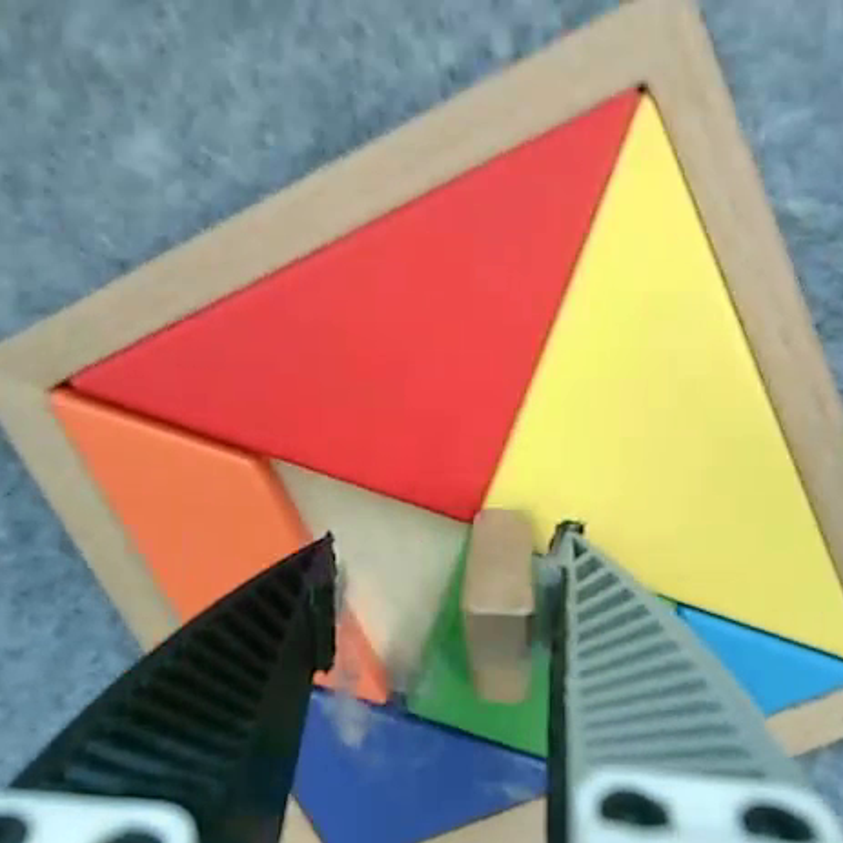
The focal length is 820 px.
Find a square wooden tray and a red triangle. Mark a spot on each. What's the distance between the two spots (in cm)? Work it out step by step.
Square wooden tray: at (352, 208), depth ≈ 12.3 cm
Red triangle: at (370, 355), depth ≈ 12.8 cm
Difference in the image plane ≈ 2.2 cm
Depth difference = 12.8 − 12.3 = 0.5 cm
Distance = √(difference in the image plane² + depth difference²) = √(2.2² + 0.5²) = 2.3 cm
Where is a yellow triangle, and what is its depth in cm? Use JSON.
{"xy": [660, 403], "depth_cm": 12.7}
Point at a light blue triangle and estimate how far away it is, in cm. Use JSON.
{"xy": [769, 665], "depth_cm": 13.6}
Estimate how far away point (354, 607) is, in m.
0.143
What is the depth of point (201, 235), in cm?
12.7
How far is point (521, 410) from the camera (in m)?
0.128
